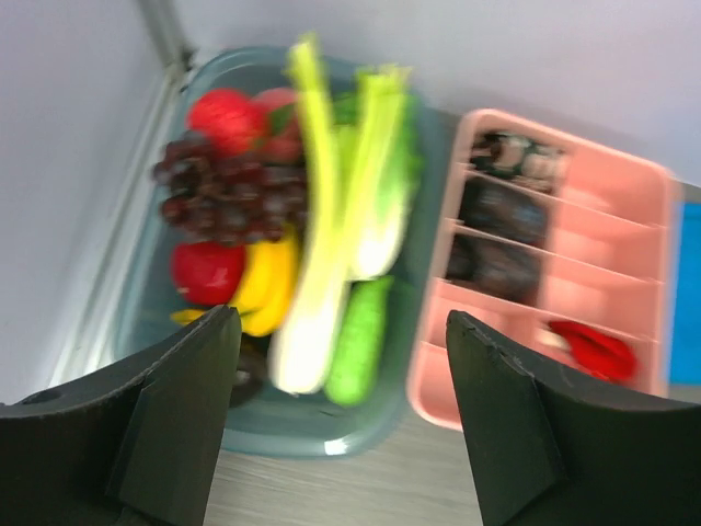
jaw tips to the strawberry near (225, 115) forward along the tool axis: 25 centimeters
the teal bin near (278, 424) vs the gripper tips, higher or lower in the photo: lower
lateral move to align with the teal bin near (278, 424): left 6 centimeters
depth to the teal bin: 37 centimeters
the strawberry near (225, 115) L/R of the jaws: left
